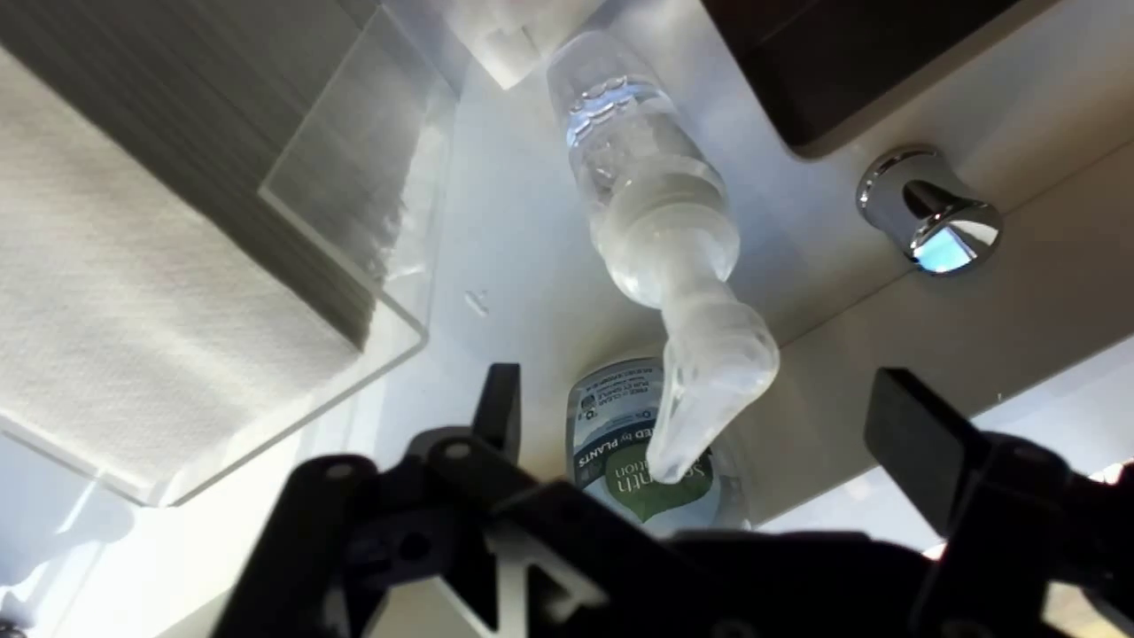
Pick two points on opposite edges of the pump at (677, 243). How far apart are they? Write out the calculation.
Physical span ≈ 4.1 cm
Edges: (604, 263), (737, 227)
Span in pixels = sqrt((737 - 604)^2 + (263 - 227)^2) = 138 px
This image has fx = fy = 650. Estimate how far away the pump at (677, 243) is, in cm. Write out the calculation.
Distance = focal length * physical span / span in pixels = 650 * 4.1 / 138 = 19.3 cm
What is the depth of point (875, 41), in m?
0.38
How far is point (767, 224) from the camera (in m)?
0.34
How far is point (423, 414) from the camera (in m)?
0.39
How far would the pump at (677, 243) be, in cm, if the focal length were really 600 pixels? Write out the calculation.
Distance = focal length * physical span / span in pixels = 600 * 4.1 / 138 = 17.8 cm
